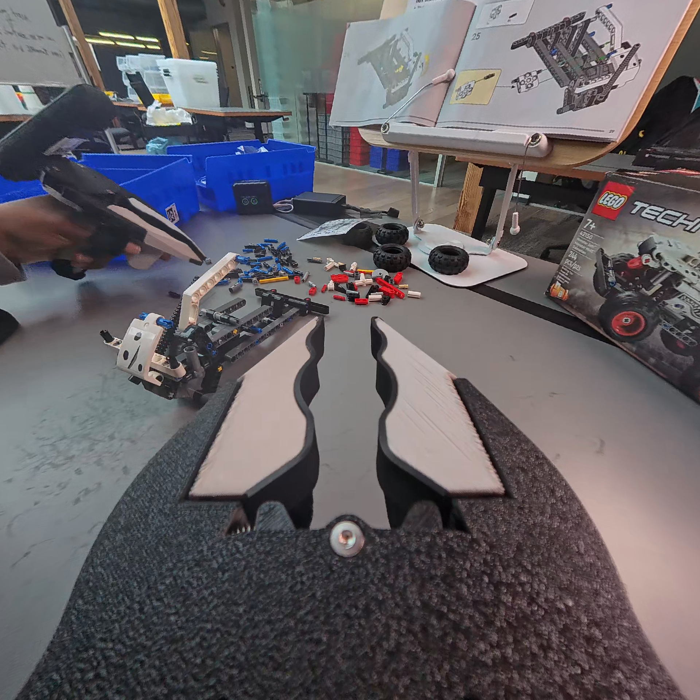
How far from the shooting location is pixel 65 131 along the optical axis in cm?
28.5

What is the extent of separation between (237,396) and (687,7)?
464 mm

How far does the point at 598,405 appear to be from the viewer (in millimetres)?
248

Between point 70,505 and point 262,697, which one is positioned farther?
point 70,505

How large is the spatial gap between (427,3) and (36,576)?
645mm

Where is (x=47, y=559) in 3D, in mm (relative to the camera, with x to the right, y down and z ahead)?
(-167, 115, 162)

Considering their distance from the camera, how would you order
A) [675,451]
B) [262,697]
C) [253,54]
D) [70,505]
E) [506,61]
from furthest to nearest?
1. [253,54]
2. [506,61]
3. [675,451]
4. [70,505]
5. [262,697]

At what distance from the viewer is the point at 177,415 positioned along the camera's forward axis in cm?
23.6

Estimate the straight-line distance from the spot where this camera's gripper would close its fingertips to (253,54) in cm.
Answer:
716.8

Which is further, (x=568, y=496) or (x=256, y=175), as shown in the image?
(x=256, y=175)

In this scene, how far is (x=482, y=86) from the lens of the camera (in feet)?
1.098

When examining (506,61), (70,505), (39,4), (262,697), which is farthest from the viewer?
(39,4)

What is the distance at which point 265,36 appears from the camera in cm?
462.6

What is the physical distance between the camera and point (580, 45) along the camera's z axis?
28.5cm

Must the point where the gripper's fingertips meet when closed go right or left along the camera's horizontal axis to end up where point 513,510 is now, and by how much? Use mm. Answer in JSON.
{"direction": "right", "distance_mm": 33}

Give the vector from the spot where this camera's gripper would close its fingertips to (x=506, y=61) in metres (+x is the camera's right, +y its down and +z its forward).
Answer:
(0.171, -0.300, 0.168)

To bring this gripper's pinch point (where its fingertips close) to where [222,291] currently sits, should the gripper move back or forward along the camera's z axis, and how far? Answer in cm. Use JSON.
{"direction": "forward", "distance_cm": 23.6}

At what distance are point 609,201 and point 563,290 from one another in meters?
0.097

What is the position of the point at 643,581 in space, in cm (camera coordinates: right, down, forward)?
(15.7, 12.4, 15.7)

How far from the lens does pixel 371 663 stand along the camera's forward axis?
3.9 centimetres

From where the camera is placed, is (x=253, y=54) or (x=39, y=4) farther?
(x=253, y=54)

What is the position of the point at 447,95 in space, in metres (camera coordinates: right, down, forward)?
(0.119, -0.312, 0.359)

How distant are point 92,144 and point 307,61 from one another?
3353mm

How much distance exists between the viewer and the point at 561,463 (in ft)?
0.684

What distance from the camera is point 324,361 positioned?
0.286 m

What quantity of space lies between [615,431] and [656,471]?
0.109 feet

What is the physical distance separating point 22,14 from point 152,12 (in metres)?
5.266
